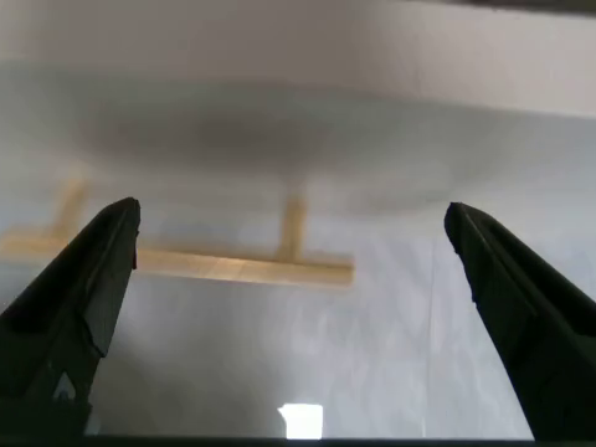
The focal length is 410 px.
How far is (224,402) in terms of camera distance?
0.576 meters

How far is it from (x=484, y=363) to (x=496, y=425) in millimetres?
88

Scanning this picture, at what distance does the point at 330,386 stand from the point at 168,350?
240mm

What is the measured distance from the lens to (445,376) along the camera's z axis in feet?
2.009

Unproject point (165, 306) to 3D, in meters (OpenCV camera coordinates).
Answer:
(-0.194, 0.121, 0.581)

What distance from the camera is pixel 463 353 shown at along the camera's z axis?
62.0 cm

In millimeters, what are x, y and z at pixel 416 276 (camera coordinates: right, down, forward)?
(177, 80, 633)

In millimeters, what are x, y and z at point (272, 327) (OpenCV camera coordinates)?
(-39, 151, 595)

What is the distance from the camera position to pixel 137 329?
573 mm

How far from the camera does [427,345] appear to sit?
24.23 inches

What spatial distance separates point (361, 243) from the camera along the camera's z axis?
0.619m

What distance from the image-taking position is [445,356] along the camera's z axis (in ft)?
2.021

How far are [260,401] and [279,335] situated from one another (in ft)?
0.317

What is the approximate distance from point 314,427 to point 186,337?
0.223 metres

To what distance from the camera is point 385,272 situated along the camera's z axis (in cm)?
62.6

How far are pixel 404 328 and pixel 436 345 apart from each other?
0.175ft

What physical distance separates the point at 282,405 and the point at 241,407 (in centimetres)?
5.9

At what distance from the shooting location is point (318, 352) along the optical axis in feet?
1.961
